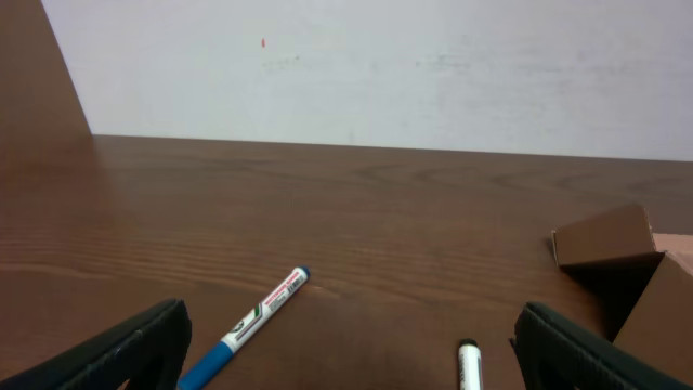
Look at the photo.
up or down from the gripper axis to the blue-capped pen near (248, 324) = down
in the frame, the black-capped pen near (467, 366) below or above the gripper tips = below
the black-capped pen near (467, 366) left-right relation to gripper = right
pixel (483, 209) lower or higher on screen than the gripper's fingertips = higher
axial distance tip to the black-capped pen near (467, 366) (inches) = 4
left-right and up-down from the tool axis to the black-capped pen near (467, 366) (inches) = right: 3; down: 6
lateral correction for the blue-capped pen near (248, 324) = left
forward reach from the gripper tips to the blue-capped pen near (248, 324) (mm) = 136
